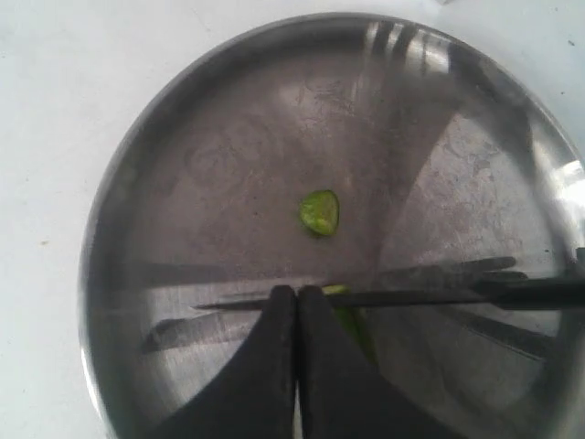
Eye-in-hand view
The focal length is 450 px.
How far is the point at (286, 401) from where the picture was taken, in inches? 2.7 inches
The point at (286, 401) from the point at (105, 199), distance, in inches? 6.1 inches
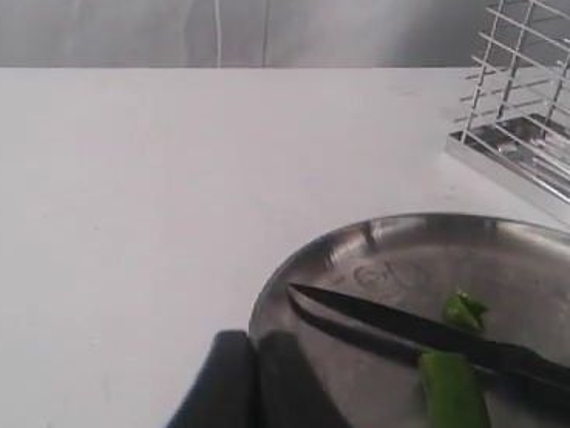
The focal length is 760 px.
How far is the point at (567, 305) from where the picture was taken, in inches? 17.4 inches
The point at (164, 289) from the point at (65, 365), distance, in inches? 3.0 inches
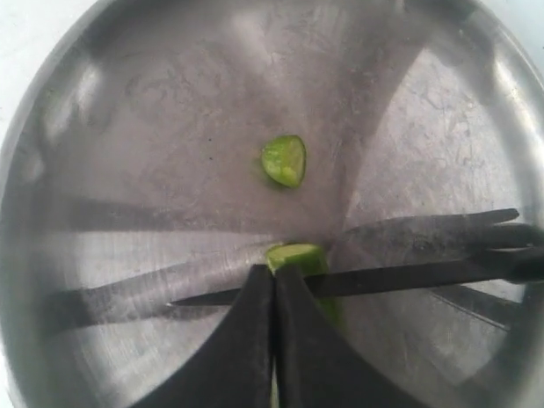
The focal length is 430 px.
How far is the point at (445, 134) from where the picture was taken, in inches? 8.4 inches
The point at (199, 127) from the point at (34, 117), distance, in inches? 2.3 inches
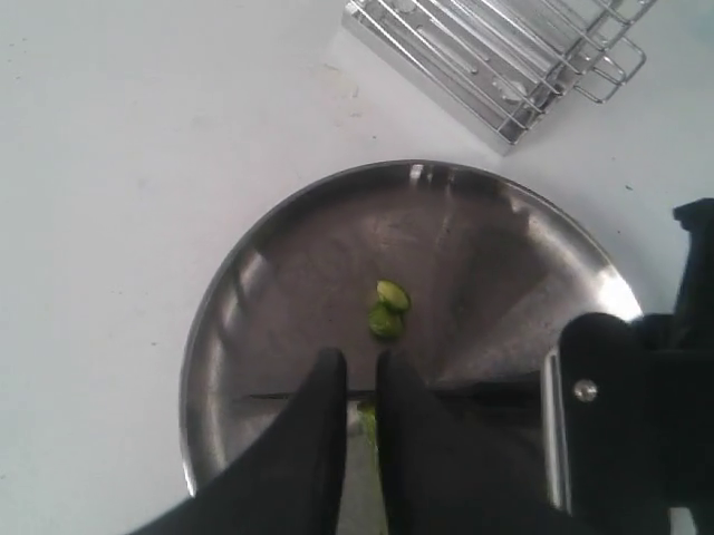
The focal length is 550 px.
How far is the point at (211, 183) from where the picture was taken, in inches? 13.2 inches
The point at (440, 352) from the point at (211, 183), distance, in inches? 6.7 inches
